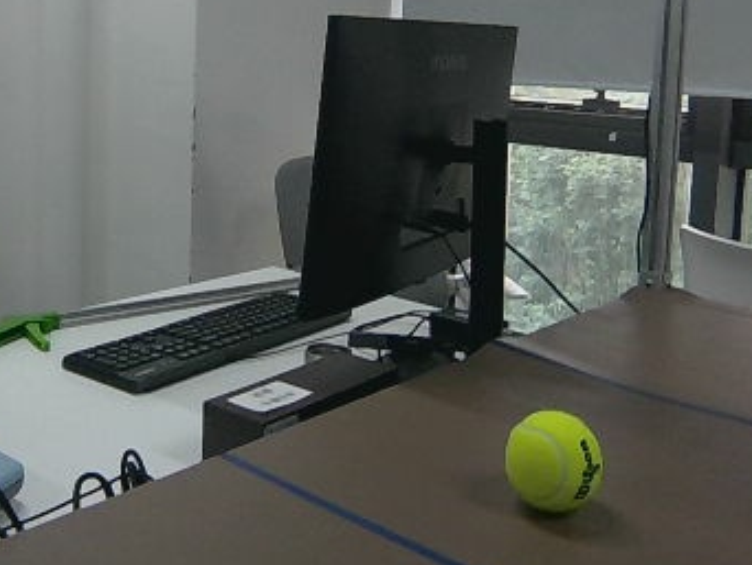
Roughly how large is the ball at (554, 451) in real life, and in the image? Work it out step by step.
Physical span ~ 7.2 cm
Endpoints: (554, 410), (554, 511)
Span in pixels = 511 - 410 = 101 px
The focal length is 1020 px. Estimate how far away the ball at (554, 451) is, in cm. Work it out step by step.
Depth = focal length * physical span / span in pixels = 1020 * 7.2 / 101 = 72.7 cm
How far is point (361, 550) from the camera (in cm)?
69.4
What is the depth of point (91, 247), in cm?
267.1
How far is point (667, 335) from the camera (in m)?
1.239
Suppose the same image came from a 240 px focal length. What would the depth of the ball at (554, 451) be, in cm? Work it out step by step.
Depth = focal length * physical span / span in pixels = 240 * 7.2 / 101 = 17.1 cm
